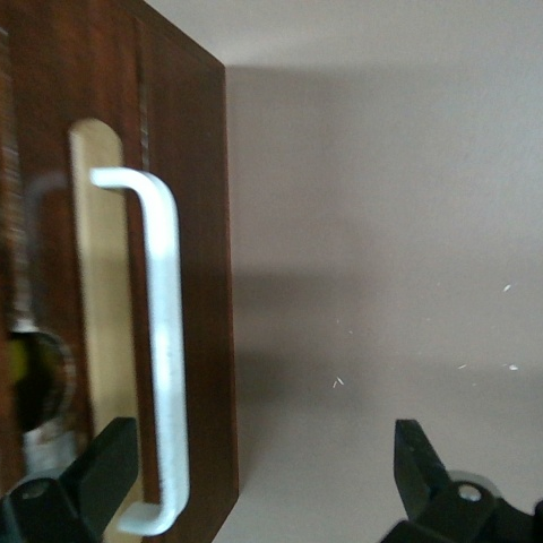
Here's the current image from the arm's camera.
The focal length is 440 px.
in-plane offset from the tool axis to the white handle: Left by 2.3 inches and down by 2.1 inches.
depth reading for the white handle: 8.0 inches.
